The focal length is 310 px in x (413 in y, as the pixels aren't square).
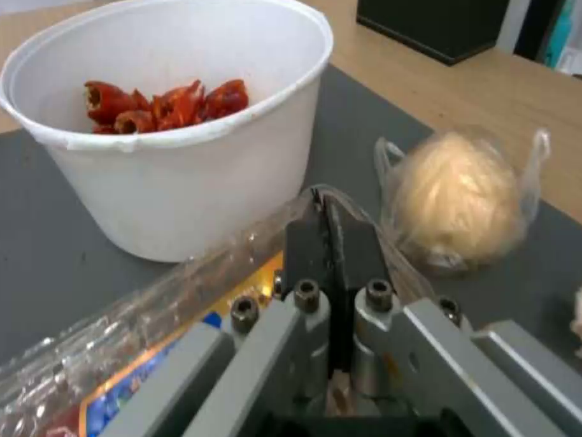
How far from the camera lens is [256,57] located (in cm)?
33.6

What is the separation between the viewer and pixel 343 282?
0.094 m

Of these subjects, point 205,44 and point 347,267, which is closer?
point 347,267

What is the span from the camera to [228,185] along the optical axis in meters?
0.201

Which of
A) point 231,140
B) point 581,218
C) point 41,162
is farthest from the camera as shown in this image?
point 41,162

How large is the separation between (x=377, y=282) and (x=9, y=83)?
23.8 centimetres

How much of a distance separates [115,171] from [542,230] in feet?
0.969

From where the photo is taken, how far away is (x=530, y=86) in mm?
376

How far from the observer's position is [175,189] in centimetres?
18.6

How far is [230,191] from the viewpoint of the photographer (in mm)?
204

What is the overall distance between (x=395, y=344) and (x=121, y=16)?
335 millimetres

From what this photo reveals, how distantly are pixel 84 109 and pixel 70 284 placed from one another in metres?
0.116

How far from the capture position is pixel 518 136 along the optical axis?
1.018ft

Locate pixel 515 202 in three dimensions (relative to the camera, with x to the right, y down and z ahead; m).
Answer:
(0.147, -0.008, 0.198)

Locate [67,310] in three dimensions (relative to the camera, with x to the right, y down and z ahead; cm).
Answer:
(-14.7, 4.5, 20.5)

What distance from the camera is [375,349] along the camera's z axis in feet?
0.281

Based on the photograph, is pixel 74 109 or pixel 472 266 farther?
pixel 74 109

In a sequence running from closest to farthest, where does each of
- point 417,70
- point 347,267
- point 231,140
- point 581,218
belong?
point 347,267
point 231,140
point 581,218
point 417,70

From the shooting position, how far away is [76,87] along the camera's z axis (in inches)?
10.21

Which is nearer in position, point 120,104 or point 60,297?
point 60,297

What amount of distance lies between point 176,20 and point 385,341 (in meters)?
0.335

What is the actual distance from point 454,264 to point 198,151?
0.572ft

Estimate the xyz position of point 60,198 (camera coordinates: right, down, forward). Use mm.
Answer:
(-203, -13, 274)
